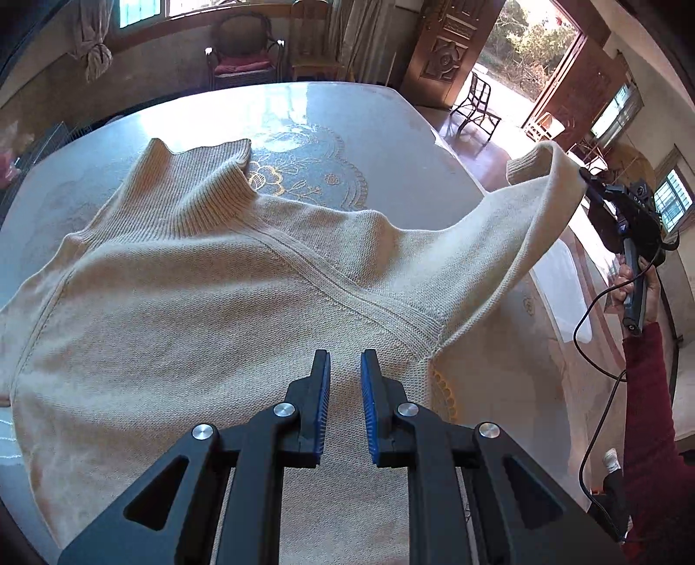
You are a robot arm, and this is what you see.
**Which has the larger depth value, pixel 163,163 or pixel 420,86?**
pixel 420,86

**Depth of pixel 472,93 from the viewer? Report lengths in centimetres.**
189.7 cm

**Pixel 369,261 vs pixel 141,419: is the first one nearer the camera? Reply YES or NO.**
NO

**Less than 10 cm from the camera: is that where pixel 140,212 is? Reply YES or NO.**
NO

